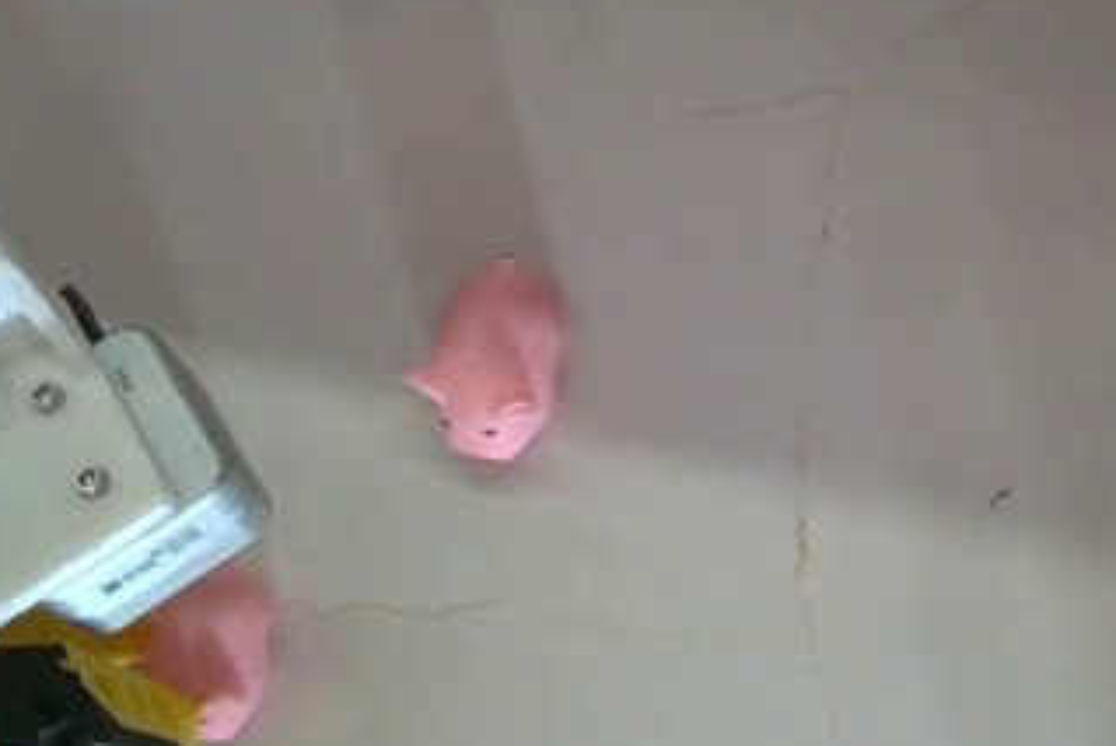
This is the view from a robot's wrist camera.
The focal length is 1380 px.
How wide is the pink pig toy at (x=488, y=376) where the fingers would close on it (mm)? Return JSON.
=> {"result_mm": 30}
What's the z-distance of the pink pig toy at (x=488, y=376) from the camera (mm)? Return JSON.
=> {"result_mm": 326}
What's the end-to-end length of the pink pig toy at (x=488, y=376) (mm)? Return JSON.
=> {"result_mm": 45}
